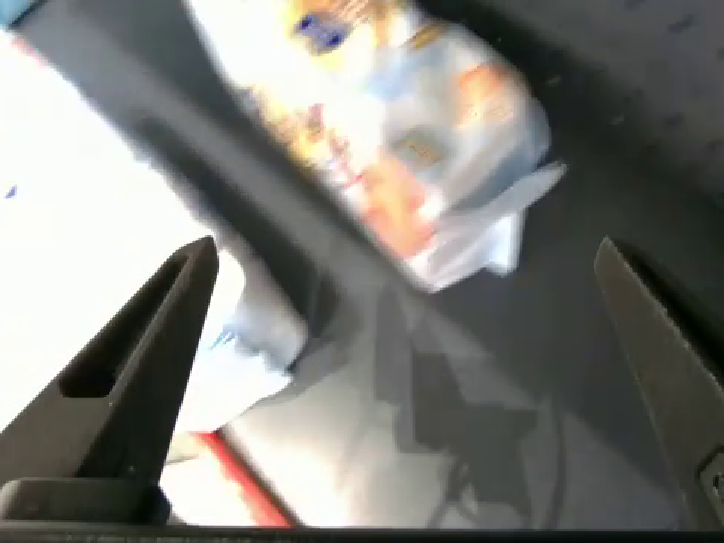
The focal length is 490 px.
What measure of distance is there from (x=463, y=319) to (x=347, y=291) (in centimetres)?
6.8

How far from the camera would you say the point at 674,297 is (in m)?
0.097

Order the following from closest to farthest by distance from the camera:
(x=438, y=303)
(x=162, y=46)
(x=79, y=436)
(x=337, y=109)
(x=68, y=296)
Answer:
(x=79, y=436) < (x=68, y=296) < (x=337, y=109) < (x=438, y=303) < (x=162, y=46)

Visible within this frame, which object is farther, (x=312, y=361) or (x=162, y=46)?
(x=162, y=46)

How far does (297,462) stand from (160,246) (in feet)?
0.452

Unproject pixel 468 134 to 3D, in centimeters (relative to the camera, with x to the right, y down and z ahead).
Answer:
(4.5, -5.8, 21.0)

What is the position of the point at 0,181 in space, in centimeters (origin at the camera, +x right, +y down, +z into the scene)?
(-15.3, -3.8, 20.7)

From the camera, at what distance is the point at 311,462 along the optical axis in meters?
0.258

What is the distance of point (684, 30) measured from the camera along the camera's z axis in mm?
252

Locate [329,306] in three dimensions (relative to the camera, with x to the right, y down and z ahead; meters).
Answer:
(-0.019, 0.021, 0.287)

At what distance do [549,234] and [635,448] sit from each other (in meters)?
0.124

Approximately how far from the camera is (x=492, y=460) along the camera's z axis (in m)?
0.248

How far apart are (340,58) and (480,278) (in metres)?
0.141

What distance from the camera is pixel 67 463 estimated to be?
6.7 cm

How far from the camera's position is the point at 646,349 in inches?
3.93

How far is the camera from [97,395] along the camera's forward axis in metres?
0.083

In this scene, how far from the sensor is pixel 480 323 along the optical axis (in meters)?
0.275

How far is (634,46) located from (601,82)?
1.13 inches

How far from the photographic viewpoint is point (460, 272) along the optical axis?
0.884ft

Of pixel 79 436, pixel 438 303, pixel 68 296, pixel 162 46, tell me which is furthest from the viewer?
pixel 162 46

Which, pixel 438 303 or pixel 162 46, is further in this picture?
pixel 162 46

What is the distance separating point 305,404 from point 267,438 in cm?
2.6

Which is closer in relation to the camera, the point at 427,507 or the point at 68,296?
the point at 68,296
